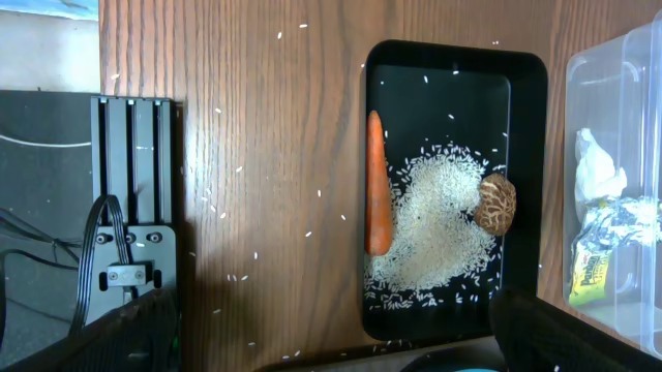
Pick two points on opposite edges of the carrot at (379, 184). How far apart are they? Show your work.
Actual size ~ 12.7 cm
Edge pixels: (378, 254), (380, 119)
Apparent size = sqrt((380 - 378)**2 + (254 - 119)**2) = 135 px
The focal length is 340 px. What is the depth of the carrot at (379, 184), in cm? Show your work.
Distance = focal length * actual size / apparent size = 340 * 12.7 / 135 = 32.0 cm
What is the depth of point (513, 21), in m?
0.356
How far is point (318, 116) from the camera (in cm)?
31.8
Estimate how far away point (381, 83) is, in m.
0.326
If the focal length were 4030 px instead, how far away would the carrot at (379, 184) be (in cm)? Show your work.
Distance = focal length * actual size / apparent size = 4030 * 12.7 / 135 = 379.1 cm
